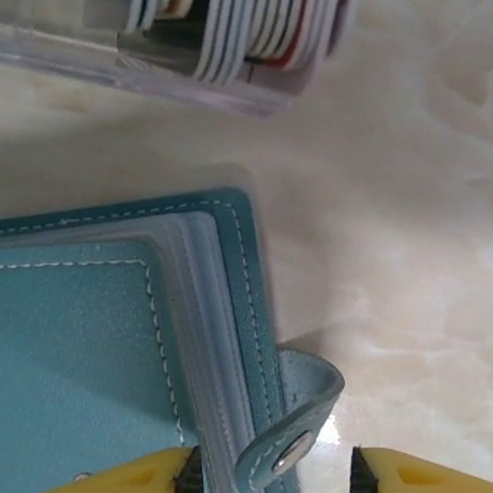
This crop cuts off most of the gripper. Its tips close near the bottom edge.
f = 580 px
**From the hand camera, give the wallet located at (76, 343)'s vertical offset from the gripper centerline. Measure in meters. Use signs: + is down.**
-0.014

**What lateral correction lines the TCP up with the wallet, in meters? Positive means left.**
0.036

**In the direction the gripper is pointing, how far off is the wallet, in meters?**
0.018

